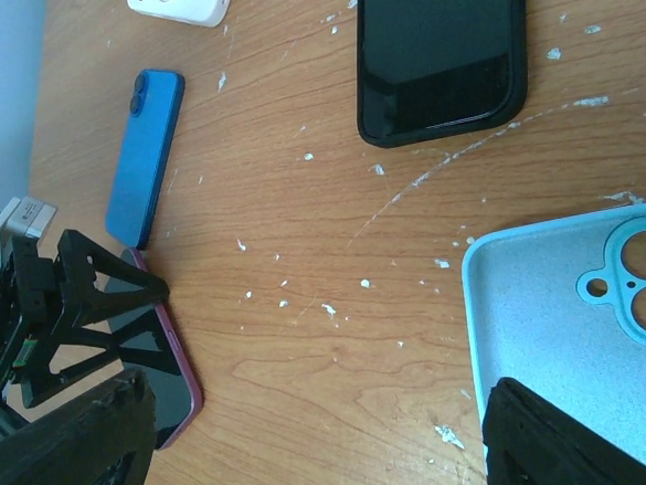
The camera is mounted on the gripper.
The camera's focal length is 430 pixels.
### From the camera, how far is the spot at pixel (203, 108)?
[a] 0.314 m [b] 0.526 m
[a]

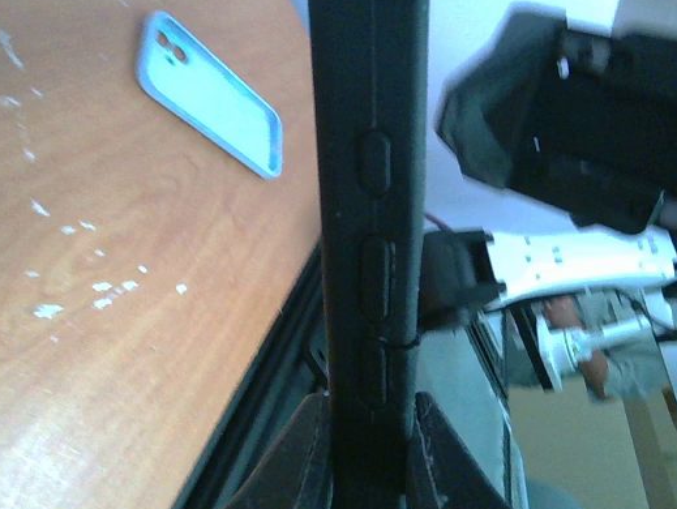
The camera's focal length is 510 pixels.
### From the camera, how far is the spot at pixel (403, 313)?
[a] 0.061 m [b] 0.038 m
[a]

